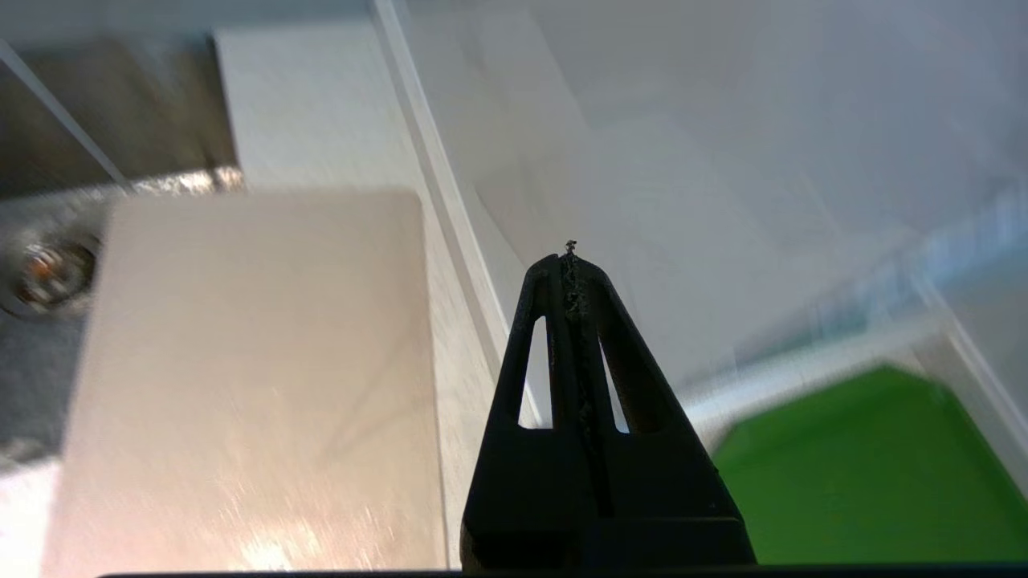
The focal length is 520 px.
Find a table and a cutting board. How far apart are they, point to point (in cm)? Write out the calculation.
Table: at (462, 337), depth ≈ 44.4 cm
Cutting board: at (250, 376), depth ≈ 40.1 cm
Gap across the image ≈ 16.2 cm
Depth gap = 44.4 − 40.1 = 4.3 cm
Distance = √(gap across the image² + depth gap²) = √(16.2² + 4.3²) = 16.8 cm
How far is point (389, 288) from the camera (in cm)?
45.1
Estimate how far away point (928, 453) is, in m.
0.473
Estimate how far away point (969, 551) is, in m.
0.433
